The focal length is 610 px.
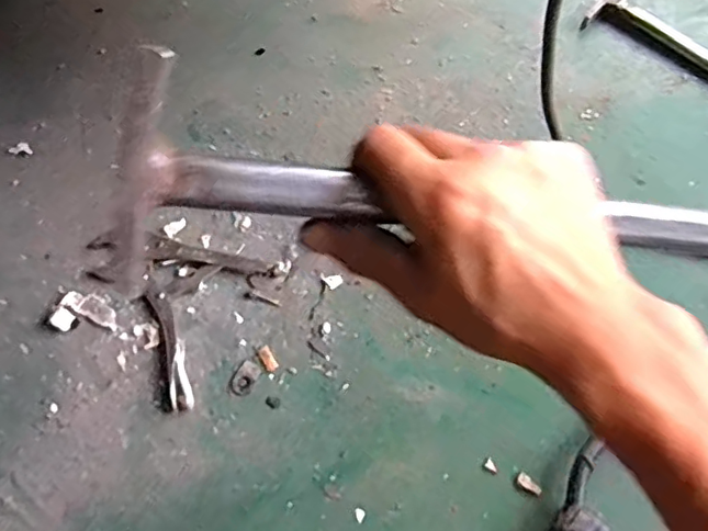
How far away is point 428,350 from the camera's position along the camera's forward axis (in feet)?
2.129

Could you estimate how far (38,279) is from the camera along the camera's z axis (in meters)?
0.695

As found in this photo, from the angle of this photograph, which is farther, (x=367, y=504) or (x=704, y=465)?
(x=367, y=504)

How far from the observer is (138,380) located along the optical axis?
2.120ft

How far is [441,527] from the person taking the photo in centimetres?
59.4

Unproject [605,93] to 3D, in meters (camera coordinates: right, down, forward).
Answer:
(0.314, -0.217, 0.760)

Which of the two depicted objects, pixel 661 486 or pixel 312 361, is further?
pixel 312 361

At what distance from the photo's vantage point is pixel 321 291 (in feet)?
2.212

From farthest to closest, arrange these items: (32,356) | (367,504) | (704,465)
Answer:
(32,356) > (367,504) > (704,465)

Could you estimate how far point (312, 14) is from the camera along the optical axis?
82.1 cm

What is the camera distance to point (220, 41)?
804 mm

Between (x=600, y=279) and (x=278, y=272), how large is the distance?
1.541 feet

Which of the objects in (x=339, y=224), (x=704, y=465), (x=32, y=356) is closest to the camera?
(x=704, y=465)

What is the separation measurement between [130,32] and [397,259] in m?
0.762

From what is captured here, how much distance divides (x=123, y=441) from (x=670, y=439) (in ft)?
1.768

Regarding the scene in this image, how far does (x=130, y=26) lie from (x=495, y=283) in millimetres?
806

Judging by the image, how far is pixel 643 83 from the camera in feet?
2.523

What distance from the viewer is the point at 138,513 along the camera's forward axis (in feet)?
1.985

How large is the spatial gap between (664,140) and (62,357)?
0.730 m

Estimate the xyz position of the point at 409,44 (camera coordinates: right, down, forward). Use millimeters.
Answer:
(75, -298, 798)

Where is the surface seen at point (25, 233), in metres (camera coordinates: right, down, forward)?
(-0.391, -0.040, 0.720)

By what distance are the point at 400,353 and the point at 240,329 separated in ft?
0.560

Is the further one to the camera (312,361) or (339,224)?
(312,361)
